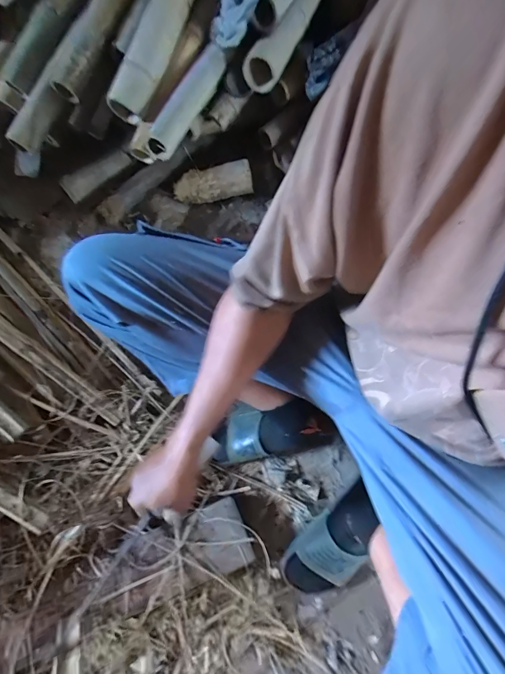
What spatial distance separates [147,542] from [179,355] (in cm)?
38.1

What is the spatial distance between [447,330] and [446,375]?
0.090 meters

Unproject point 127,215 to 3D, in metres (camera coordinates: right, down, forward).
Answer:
(-0.324, -0.315, 0.884)

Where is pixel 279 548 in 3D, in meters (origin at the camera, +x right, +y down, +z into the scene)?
(0.054, 0.419, 0.675)

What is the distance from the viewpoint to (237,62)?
75.0 cm

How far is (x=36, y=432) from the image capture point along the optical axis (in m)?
0.686

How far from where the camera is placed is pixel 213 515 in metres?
0.646

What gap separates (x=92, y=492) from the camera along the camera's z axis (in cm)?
63.4

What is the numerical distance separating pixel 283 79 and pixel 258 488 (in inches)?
35.96

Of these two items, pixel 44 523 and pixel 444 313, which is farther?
pixel 44 523

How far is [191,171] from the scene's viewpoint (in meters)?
0.866

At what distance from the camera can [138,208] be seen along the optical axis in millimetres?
884

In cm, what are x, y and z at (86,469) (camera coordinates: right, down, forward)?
(-31.2, 24.9, 64.1)

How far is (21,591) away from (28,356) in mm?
425

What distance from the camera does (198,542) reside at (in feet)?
2.062

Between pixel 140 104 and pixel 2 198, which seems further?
pixel 2 198

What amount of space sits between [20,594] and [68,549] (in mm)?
112

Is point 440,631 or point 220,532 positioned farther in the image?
point 220,532

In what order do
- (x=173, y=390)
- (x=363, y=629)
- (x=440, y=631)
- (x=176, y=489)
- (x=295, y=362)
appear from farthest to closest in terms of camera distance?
(x=363, y=629) > (x=173, y=390) > (x=295, y=362) > (x=176, y=489) > (x=440, y=631)

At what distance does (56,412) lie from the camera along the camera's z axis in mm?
681

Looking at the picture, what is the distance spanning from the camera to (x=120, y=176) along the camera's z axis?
2.939 ft

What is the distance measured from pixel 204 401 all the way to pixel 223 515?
13.27 inches

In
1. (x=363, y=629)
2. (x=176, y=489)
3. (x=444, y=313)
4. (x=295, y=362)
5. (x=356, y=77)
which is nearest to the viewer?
(x=356, y=77)
